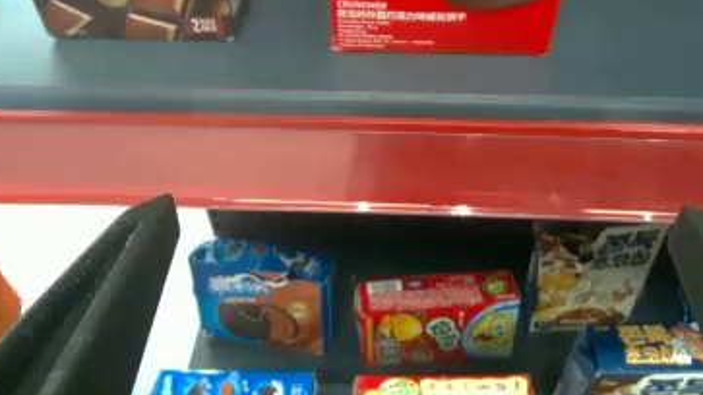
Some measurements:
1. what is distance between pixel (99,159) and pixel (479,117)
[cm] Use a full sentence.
Measured point to point, pixel (99,159) and pixel (479,117) are 16.0 centimeters apart.
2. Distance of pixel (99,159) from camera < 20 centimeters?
no
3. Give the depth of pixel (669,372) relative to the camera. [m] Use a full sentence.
Relative to the camera, pixel (669,372) sits at a depth of 0.442 meters.
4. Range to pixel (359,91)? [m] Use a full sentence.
Pixel (359,91) is at a depth of 0.268 meters.
